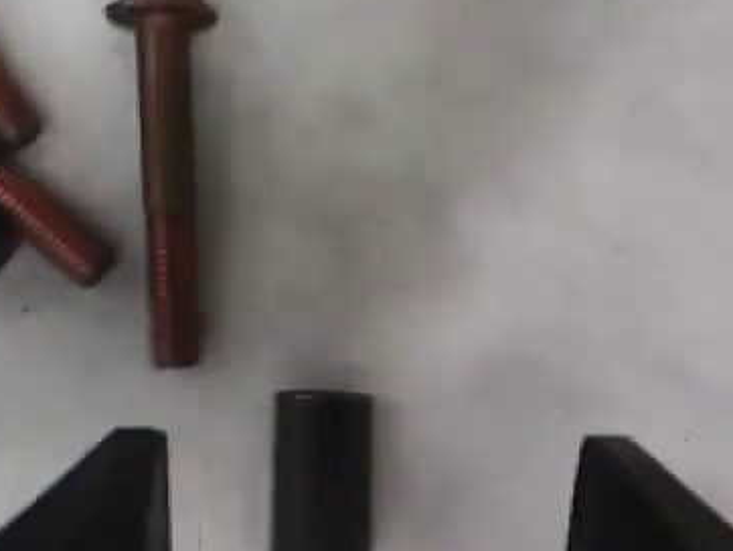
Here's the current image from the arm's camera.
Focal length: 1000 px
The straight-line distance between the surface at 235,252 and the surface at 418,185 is 1.5 inches.
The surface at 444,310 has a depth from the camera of 7.4 inches.
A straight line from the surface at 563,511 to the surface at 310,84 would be 3.7 inches long.
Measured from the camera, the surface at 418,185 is 7.5 inches away.
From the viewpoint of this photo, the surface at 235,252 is 7.4 inches away.
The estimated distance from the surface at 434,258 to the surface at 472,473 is 1.6 inches.
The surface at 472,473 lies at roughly 7.4 inches from the camera.
